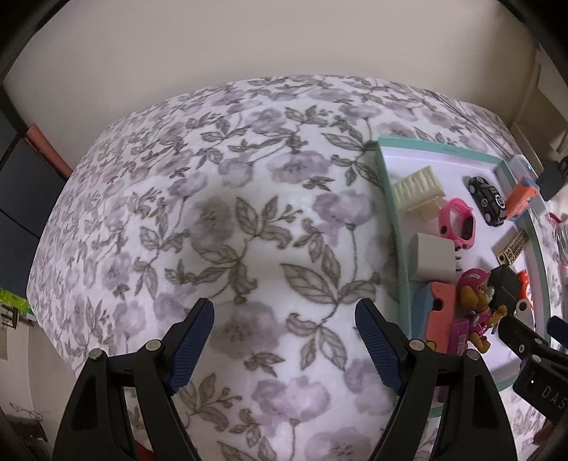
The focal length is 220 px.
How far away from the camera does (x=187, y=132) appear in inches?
13.55

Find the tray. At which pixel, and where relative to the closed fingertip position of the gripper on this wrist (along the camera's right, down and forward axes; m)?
(391,213), offset (0.108, -0.065, 0.067)

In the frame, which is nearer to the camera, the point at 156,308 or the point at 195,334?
the point at 195,334

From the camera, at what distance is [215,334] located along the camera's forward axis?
190 millimetres

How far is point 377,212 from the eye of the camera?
215mm

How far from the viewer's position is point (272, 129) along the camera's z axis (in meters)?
0.297

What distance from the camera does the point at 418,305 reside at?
156 millimetres

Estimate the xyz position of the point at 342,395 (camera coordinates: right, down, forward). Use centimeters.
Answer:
(5.1, 13.1, 14.9)

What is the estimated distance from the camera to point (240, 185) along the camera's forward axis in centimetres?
25.9

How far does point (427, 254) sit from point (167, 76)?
2.295 feet

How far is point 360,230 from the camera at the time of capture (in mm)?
210

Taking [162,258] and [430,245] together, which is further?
[162,258]

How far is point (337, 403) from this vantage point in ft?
0.482

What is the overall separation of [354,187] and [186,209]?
20.8cm

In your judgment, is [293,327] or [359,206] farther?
[359,206]

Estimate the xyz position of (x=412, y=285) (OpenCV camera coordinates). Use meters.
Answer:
(0.118, 0.038, 0.172)

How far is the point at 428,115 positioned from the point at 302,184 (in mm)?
282

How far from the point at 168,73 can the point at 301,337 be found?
2.236 feet
